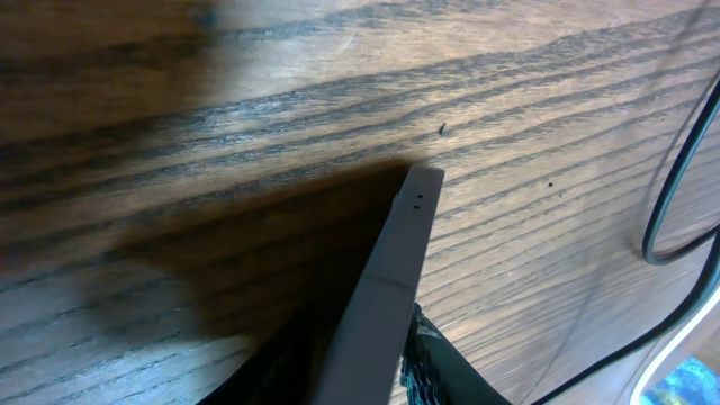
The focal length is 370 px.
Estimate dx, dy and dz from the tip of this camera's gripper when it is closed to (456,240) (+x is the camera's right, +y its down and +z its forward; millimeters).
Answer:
(30, -22, 17)

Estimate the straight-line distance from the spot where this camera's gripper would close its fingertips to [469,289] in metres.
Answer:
0.06

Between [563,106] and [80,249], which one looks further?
[563,106]

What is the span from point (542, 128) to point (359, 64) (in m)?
0.07

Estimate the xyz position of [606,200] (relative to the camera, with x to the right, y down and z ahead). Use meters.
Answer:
(0.104, -0.001, 0.153)

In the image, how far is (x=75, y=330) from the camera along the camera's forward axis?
0.219 ft

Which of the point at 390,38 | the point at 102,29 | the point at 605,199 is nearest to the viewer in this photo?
the point at 102,29

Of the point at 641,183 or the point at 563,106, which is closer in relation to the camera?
the point at 563,106

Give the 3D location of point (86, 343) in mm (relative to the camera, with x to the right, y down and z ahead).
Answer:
(-53, 27, 69)

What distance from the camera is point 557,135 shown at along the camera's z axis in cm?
11.1

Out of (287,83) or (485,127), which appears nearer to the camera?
(287,83)

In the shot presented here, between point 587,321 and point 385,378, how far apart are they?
0.23 m

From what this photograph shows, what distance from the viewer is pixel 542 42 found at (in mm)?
89

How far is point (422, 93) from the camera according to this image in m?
0.08

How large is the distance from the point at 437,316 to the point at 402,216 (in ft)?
0.23

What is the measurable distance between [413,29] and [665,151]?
14.9 cm

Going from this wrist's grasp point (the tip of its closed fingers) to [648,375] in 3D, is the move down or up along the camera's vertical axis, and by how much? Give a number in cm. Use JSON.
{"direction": "down", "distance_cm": 17.2}

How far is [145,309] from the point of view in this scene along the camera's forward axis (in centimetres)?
7.2

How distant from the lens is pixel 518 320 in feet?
0.56

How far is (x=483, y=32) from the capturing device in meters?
0.08

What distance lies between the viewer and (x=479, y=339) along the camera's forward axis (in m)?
0.16

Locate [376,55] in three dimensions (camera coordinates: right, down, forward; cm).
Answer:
(0.3, -2.8, 6.9)

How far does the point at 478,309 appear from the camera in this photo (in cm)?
14.4

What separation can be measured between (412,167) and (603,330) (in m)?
0.26

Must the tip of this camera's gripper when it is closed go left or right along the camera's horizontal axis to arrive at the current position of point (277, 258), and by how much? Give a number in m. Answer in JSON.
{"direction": "left", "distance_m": 0.018}

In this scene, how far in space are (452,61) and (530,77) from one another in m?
0.03

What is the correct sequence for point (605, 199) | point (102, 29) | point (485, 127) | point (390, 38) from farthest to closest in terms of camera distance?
point (605, 199) → point (485, 127) → point (390, 38) → point (102, 29)
